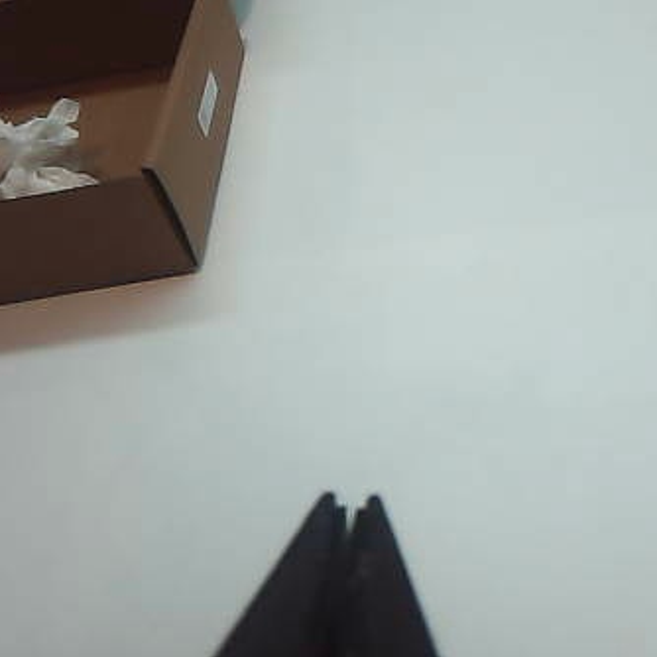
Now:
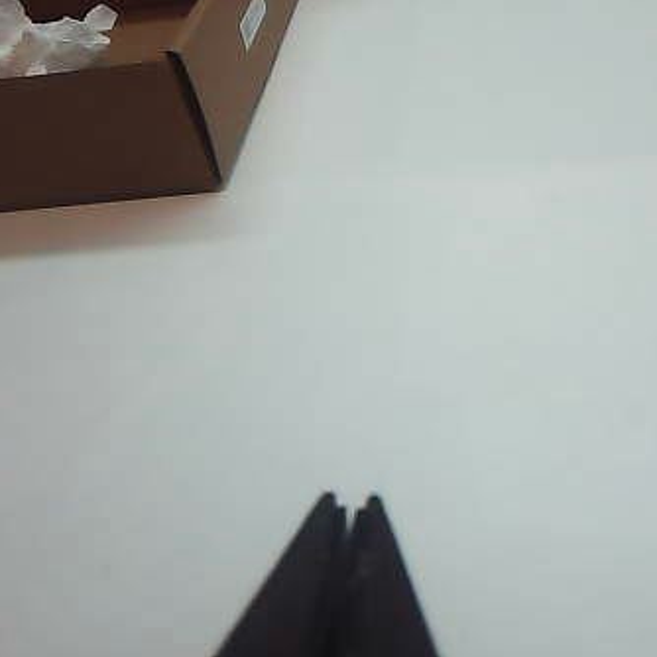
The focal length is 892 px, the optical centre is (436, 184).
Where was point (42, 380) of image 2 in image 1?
[68, 469]
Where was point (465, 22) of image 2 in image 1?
[398, 83]
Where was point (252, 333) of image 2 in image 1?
[244, 411]
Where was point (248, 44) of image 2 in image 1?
[206, 130]
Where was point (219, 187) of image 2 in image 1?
[196, 268]
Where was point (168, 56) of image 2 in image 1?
[143, 172]
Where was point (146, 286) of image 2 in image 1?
[145, 372]
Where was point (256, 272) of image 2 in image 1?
[240, 352]
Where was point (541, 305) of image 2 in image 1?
[483, 369]
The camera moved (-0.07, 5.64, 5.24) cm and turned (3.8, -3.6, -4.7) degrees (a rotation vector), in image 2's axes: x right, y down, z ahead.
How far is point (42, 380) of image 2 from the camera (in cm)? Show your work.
In image 1: (68, 469)
Lens distortion: small
Corrected for the turn = (68, 469) rotated by (-3.8, 3.6, 4.7) degrees = (100, 499)
Shift in y = 499 - 380 = 119 px
Pixels from centre = 499 - 184 = 315 px
Depth = (focal length · move down - pixels from centre · move ahead) / shift = (892 · 5.64 - 315 · 5.24) / 119 = (5030.88 - 1650.6) / 119 = 3380.28 / 119 = 28.4 cm
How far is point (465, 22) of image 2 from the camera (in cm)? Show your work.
In image 1: (398, 83)
Lens distortion: small
Corrected for the turn = (398, 83) rotated by (-3.8, 3.6, 4.7) degrees = (460, 142)
Shift in y = 142 - 22 = 120 px
Pixels from centre = 142 - 184 = -42 px
Depth = (focal length · move down - pixels from centre · move ahead) / shift = (892 · 5.64 - (-42) · 5.24) / 120 = (5030.88 - (-220.08)) / 120 = 5250.96 / 120 = 43.8 cm
